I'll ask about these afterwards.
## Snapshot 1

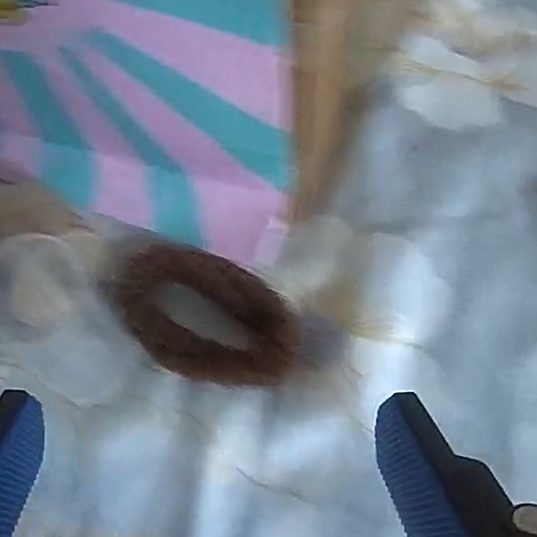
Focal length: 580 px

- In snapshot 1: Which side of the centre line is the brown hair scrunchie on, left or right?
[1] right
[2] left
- 2
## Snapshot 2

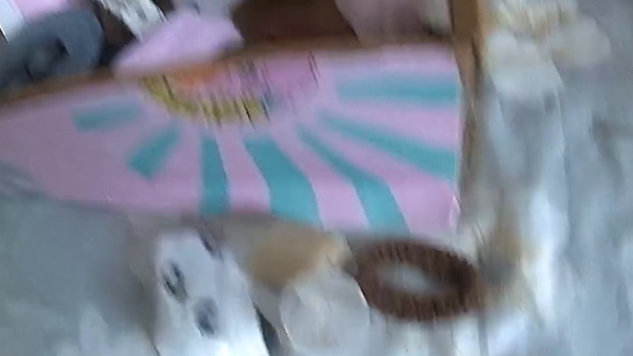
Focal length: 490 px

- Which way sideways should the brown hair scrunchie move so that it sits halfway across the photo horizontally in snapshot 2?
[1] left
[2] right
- 1
